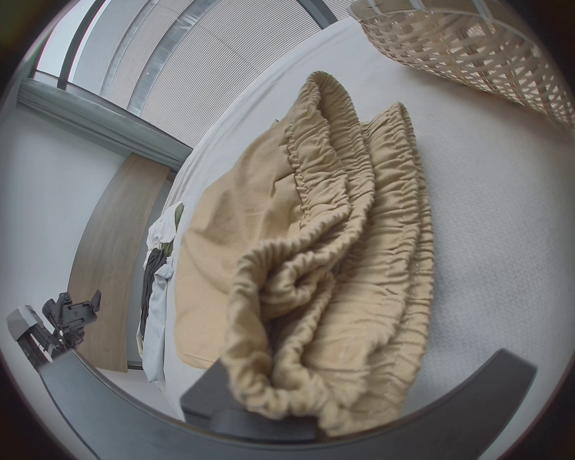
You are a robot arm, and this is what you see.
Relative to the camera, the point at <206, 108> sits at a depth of 88.6 centimeters.
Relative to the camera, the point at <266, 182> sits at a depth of 11.8 centimeters.
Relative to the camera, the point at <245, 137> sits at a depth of 26.6 centimeters.
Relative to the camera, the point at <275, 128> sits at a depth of 13.1 centimeters.
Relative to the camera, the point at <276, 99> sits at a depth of 25.1 centimeters.
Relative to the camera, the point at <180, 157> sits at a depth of 106.5 centimeters.
